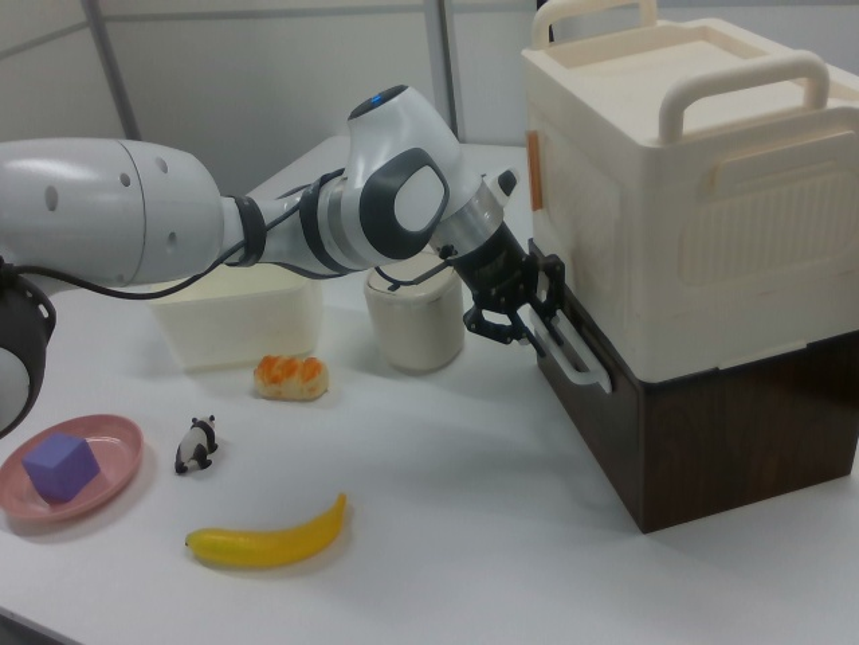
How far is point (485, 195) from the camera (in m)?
0.839
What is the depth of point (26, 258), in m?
0.531
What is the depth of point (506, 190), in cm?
88.1
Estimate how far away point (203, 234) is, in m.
0.606
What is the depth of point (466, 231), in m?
0.834
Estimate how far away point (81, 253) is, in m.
0.551
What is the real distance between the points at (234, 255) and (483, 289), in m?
0.273
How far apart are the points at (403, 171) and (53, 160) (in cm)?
31.0
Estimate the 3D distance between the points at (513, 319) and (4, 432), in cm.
55.1
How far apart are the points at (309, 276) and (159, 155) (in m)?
0.275
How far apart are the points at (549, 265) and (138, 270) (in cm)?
47.4
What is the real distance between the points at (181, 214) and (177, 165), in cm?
3.8
